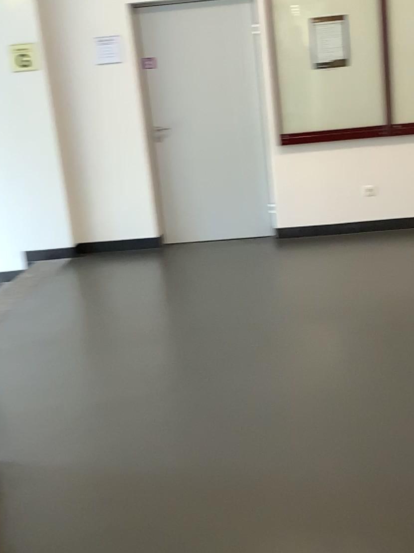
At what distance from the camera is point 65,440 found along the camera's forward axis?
139 inches

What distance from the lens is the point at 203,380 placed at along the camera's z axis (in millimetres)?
4001

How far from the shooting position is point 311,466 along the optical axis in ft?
10.2

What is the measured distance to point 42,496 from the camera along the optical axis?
3.11m

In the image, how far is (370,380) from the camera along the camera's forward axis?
12.4ft

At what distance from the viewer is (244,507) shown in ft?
9.46

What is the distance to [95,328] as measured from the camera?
4.88 metres

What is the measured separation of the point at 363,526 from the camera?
269 centimetres

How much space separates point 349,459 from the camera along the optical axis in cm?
311
